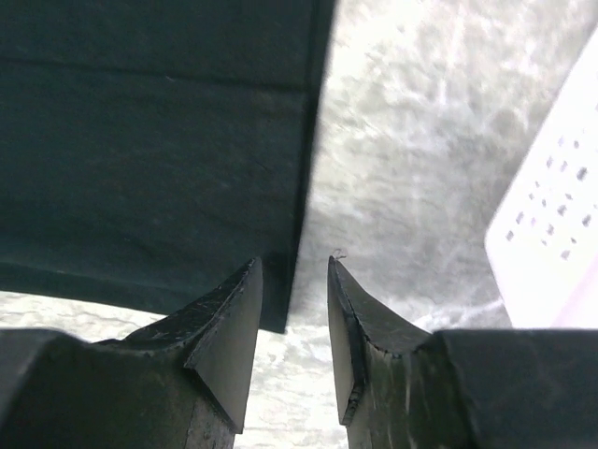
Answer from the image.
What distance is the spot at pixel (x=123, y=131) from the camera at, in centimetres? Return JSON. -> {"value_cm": 16.2}
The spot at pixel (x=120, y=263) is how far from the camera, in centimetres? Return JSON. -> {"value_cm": 18.4}
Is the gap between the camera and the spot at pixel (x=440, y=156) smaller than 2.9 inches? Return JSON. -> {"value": false}
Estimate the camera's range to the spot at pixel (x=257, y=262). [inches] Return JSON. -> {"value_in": 6.2}
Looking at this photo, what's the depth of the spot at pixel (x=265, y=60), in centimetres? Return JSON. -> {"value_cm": 15.2}
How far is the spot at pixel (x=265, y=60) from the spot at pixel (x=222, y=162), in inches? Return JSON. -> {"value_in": 1.9}
